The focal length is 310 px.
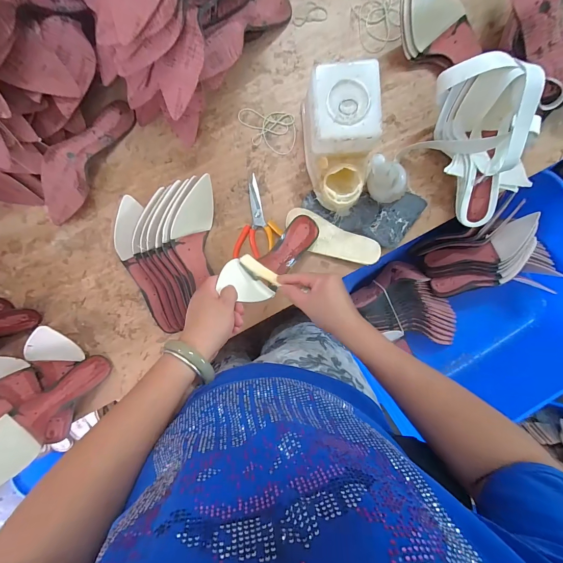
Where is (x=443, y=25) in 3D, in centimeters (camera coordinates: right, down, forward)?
(27.3, -43.2, 52.3)

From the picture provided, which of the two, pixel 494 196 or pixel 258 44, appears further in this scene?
pixel 258 44

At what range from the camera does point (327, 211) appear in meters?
0.59

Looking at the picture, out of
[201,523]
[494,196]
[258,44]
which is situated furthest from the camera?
[258,44]

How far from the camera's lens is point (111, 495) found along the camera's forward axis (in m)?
0.28

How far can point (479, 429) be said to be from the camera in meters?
0.33

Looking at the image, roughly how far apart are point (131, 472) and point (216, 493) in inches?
5.57

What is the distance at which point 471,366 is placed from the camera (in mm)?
875

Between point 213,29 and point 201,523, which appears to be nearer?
point 201,523

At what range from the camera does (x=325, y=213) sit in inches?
23.13

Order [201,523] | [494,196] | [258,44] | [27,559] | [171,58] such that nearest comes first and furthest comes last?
1. [201,523]
2. [27,559]
3. [171,58]
4. [494,196]
5. [258,44]

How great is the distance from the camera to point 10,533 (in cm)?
24.1

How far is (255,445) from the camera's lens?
25.1 cm

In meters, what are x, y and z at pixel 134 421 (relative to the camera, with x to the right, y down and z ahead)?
(-0.142, 0.136, 0.301)

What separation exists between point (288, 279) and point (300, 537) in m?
0.33

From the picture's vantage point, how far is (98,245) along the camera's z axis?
0.60 metres

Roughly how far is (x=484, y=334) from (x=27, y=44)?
1.16 m

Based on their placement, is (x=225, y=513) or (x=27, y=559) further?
(x=27, y=559)

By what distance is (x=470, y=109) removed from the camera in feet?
1.56

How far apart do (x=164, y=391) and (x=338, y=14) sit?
68.6 centimetres

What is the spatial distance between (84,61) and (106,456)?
58.2 centimetres

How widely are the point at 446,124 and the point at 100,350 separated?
2.446 feet

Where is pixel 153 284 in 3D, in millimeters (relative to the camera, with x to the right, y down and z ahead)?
(-231, 6, 560)
